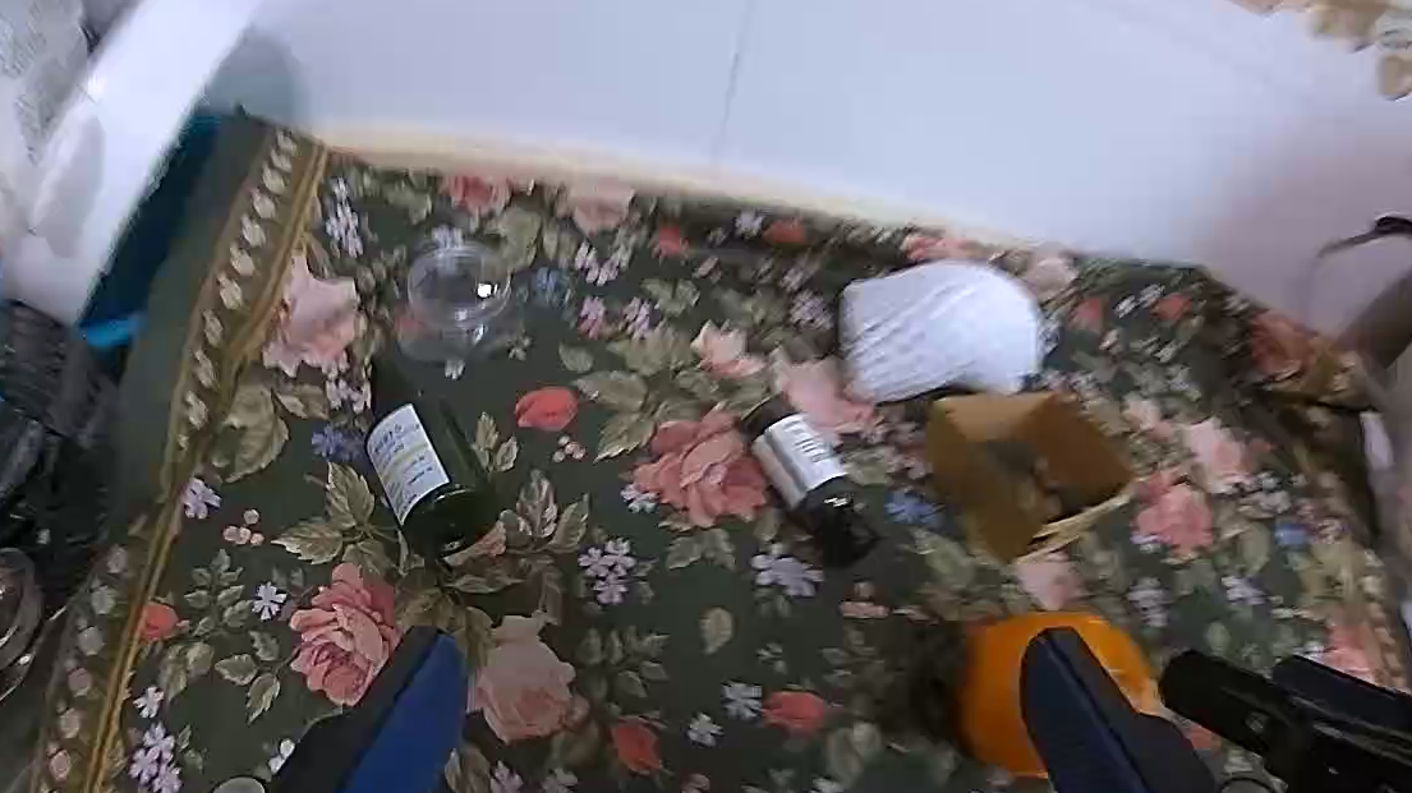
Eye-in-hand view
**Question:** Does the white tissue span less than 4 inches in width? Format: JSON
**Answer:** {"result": true}

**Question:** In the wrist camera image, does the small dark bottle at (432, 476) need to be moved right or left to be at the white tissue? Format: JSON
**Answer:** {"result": "right"}

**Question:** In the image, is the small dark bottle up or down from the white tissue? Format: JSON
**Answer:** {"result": "down"}

